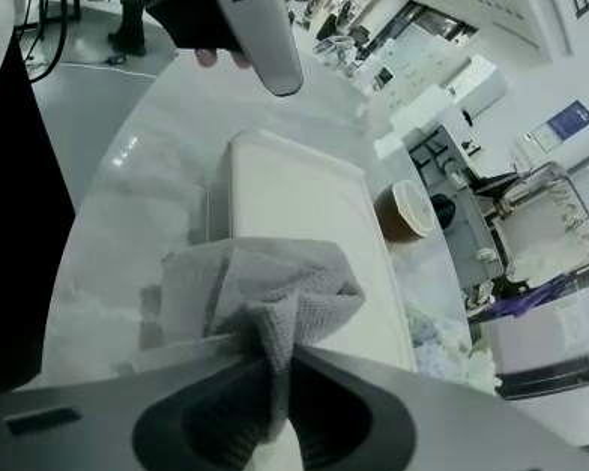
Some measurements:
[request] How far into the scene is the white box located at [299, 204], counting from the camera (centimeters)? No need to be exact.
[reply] 17 cm
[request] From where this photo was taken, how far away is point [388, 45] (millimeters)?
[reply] 3546 mm
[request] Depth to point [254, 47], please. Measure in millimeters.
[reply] 103 mm
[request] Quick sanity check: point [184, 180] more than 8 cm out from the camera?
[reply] yes
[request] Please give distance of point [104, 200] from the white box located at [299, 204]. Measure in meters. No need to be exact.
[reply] 0.16 m
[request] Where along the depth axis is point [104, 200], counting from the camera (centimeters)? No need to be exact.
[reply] 15 cm
